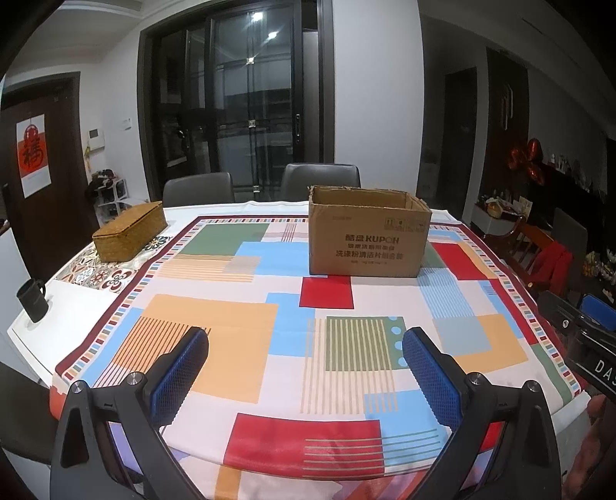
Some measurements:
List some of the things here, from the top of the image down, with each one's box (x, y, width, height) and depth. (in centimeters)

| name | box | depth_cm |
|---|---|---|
| black chair | [281, 163, 80, 39] | 109.4 |
| black chair | [163, 172, 72, 36] | 96.8 |
| cardboard box | [309, 186, 122, 91] | 42.3 |
| woven basket box | [92, 202, 75, 60] | 51.6 |
| patterned tablecloth | [50, 214, 531, 286] | 27.8 |

